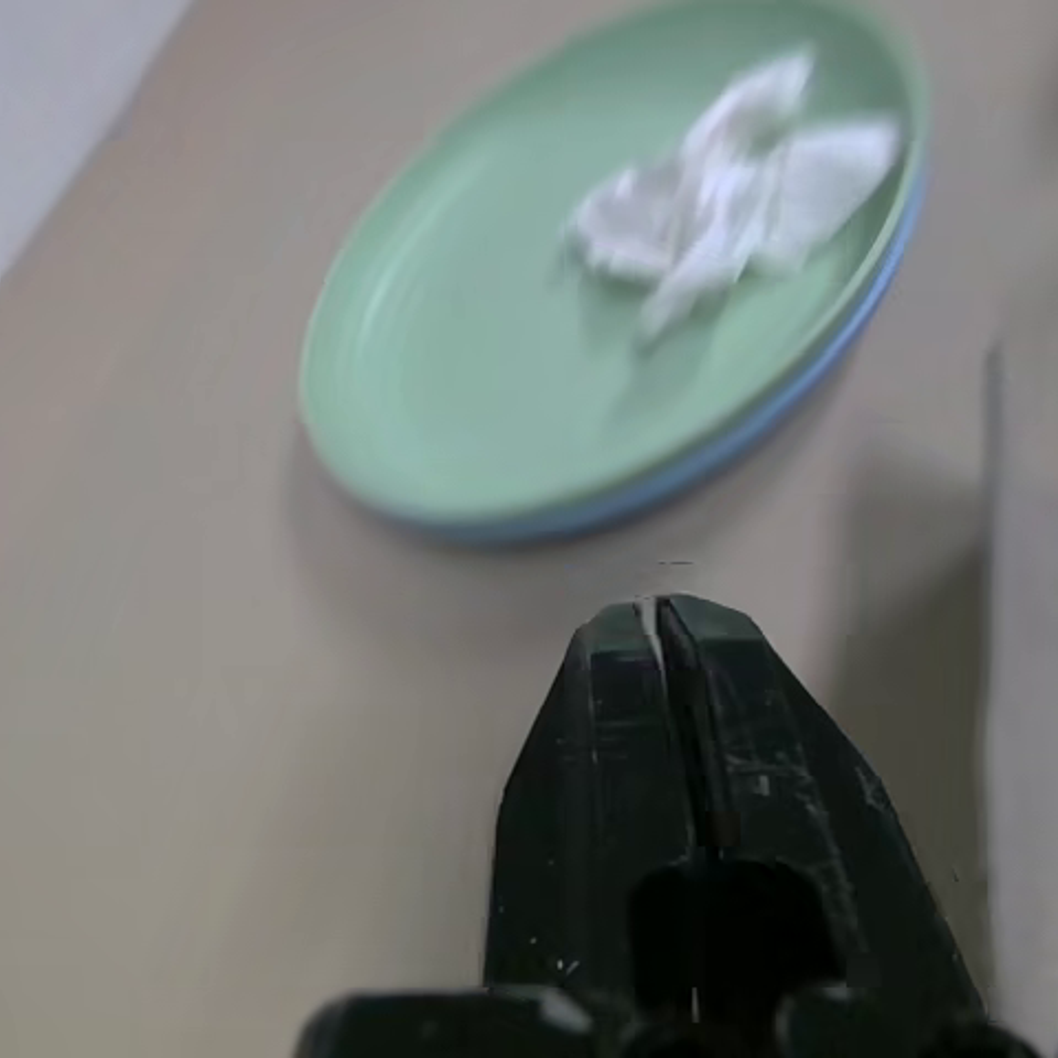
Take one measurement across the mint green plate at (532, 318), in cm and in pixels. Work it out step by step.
Real size ≈ 19.0 cm
Endpoints: (333, 473), (890, 40)
Size in pixels = √((890 - 333)² + (473 - 40)²) = 706 px
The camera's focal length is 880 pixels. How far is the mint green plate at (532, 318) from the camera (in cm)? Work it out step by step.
Distance from the camera = focal length · real size / size in pixels = 880 · 19.0 / 706 = 23.7 cm
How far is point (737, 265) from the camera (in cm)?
22.8
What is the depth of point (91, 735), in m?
0.280
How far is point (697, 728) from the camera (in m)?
0.073
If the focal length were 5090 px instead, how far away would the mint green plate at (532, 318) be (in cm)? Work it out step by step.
Distance from the camera = focal length · real size / size in pixels = 5090 · 19.0 / 706 = 137.0 cm
